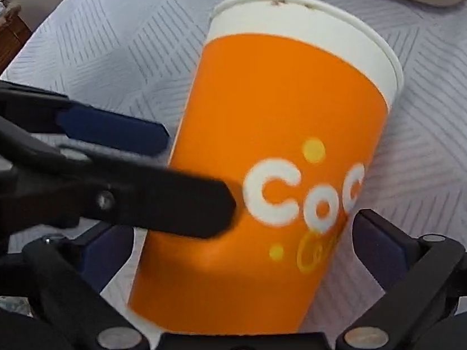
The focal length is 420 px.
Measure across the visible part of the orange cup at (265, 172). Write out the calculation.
Actual size ≈ 6.9 cm
Endpoints: (174, 145), (356, 199)
Size in the image = √((356 − 174)² + (199 − 145)²) = 190 px
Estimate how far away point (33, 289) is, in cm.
8.4
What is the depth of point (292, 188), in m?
0.134
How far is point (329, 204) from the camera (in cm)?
14.1
